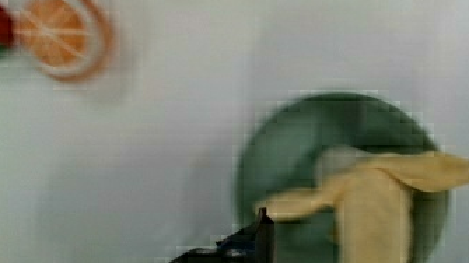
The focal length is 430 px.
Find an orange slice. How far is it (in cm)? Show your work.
Pixel: (65, 34)
Edges: (36, 58), (98, 9)
Apparent size = √((98 − 36)² + (58 − 9)²) = 79 px
Actual size ≈ 5.5 cm
Depth = focal length × actual size ÷ apparent size = 430 × 5.5 ÷ 79 = 29.9 cm
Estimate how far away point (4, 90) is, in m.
0.32
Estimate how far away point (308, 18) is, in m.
0.32
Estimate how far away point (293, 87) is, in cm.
31.4
